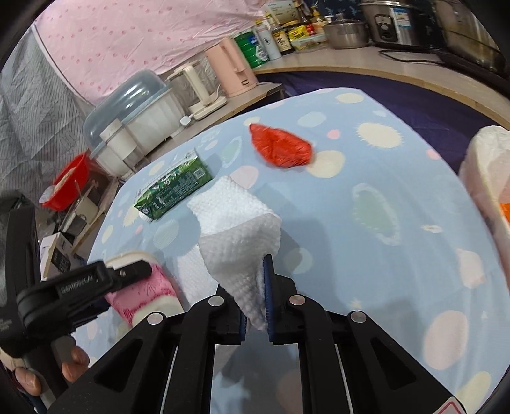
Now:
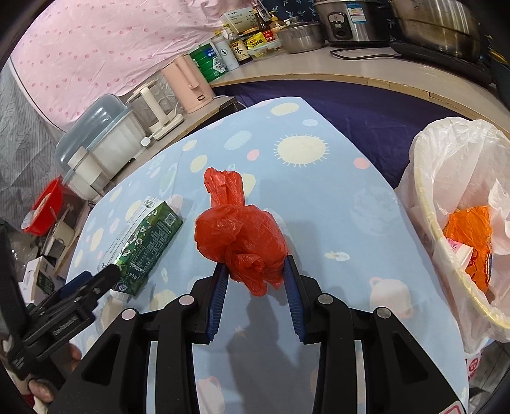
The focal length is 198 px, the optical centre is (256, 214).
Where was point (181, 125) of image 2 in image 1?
[224, 108]
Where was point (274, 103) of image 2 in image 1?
[336, 92]
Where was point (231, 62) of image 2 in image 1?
[274, 51]
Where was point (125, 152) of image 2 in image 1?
[162, 130]
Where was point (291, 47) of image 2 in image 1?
[336, 43]
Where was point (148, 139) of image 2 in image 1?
[188, 118]
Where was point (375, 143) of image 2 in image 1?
hidden
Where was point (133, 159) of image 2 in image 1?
[170, 138]
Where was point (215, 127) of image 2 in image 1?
[277, 107]
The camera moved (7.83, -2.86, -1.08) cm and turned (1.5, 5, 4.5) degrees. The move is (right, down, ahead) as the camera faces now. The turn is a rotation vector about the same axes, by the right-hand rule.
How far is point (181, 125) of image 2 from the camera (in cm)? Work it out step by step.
Same point in image 1: (224, 108)
Lens distortion: too large to triangulate
Depth ≈ 63.0 cm
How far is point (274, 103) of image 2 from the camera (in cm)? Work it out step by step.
Same point in image 1: (336, 92)
Lens distortion: too large to triangulate
Depth ≈ 34.9 cm
